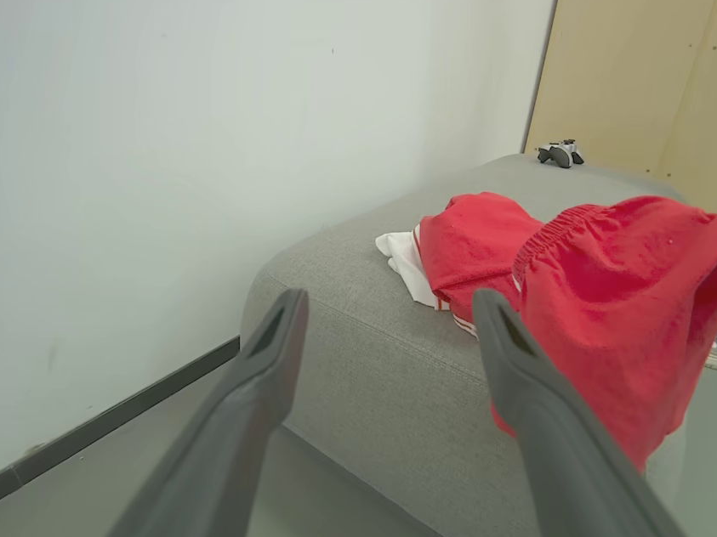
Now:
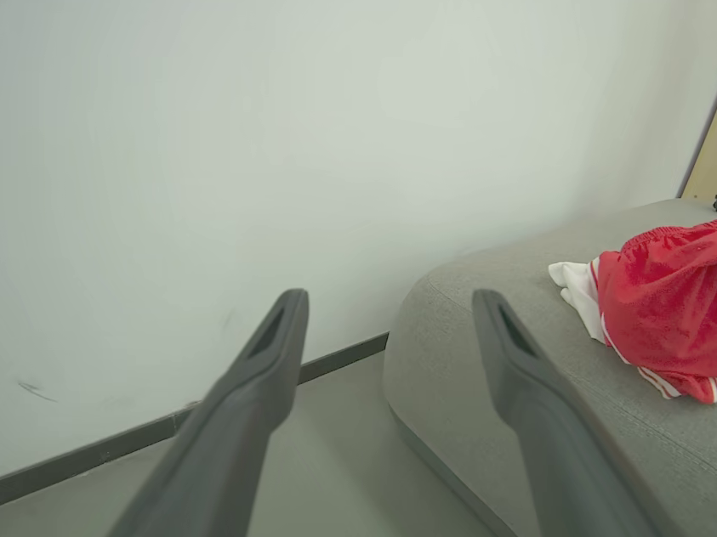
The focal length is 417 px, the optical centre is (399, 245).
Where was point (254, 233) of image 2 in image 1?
[62, 251]
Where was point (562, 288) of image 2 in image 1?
[389, 258]
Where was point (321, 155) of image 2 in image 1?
[127, 154]
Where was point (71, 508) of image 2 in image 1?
out of view
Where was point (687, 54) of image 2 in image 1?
[510, 16]
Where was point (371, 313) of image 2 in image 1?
[230, 310]
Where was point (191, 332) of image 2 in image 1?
[8, 375]
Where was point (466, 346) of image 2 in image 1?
[305, 330]
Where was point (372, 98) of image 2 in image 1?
[178, 85]
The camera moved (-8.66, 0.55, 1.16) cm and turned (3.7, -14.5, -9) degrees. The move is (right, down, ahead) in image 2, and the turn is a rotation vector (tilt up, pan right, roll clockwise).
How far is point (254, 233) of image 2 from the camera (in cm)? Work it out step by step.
Same point in image 1: (62, 251)
Lens distortion: too large to triangulate
Depth by eye ≈ 66.6 cm
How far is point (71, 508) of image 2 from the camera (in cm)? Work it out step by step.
Same point in image 1: out of view, so can't triangulate
Depth by eye ≈ 56.9 cm
